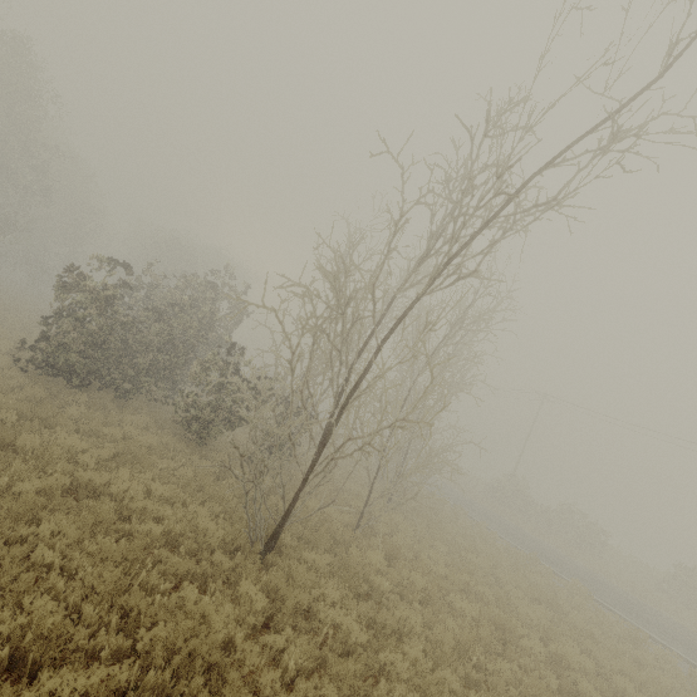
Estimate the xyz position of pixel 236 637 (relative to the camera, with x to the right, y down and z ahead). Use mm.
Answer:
(-1540, 3958, 5642)

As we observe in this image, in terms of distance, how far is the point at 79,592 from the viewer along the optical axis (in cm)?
536

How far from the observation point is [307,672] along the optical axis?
5937mm

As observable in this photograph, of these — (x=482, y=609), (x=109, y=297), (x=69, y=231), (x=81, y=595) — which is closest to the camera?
(x=81, y=595)

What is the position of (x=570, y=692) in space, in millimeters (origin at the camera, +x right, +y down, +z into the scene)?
(4777, 7384, 8979)

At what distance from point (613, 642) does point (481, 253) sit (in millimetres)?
14006

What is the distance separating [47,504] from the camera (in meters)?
7.05

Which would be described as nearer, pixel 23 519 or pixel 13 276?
pixel 23 519

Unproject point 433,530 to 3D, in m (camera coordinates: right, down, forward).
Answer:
(3.51, 7.47, 16.88)

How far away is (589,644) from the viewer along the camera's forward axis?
11480mm

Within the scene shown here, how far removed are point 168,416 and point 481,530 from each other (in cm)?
1654

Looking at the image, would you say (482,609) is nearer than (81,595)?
No

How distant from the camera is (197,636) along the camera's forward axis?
553 centimetres

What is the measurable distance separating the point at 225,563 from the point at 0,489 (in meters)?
4.19

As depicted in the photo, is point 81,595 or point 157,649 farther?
point 81,595

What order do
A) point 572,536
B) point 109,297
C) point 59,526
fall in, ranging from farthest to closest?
point 572,536
point 109,297
point 59,526

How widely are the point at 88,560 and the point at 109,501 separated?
1986 millimetres

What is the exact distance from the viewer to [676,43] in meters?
6.08

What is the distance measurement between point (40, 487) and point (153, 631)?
4.15m

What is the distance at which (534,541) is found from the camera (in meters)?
26.0

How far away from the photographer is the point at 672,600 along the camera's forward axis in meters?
26.7
